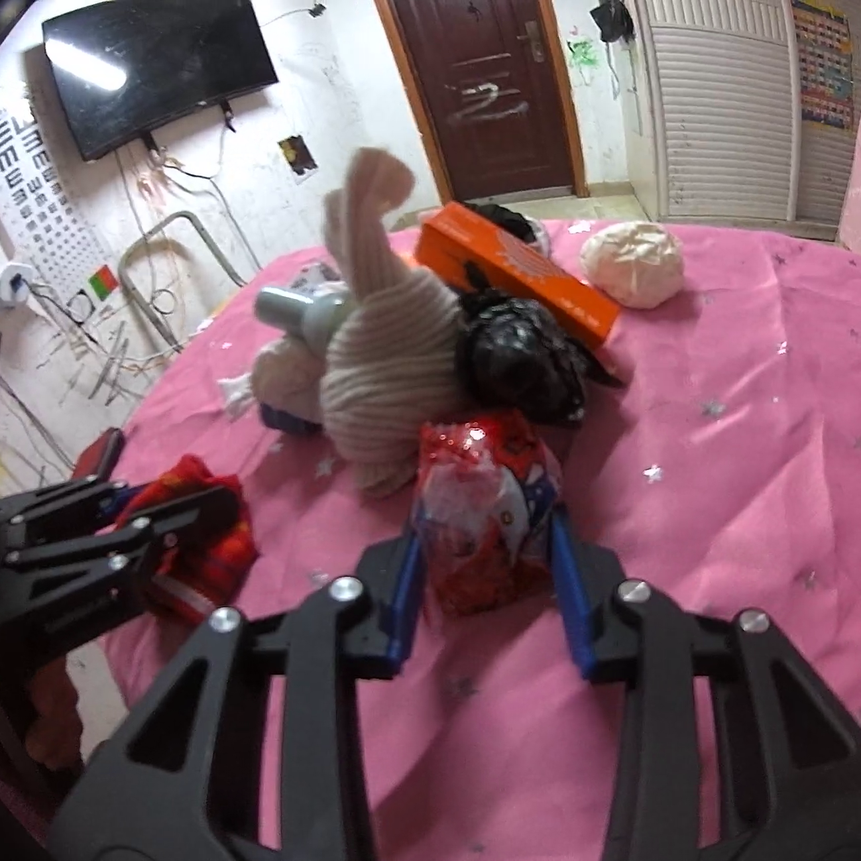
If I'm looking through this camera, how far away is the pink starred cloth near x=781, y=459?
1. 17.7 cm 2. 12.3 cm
2

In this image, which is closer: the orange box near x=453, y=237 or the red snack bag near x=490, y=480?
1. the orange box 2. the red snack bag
2

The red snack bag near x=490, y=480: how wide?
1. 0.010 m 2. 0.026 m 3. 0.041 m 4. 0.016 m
3

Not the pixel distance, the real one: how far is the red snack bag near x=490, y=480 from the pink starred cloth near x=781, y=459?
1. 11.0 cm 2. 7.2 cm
1

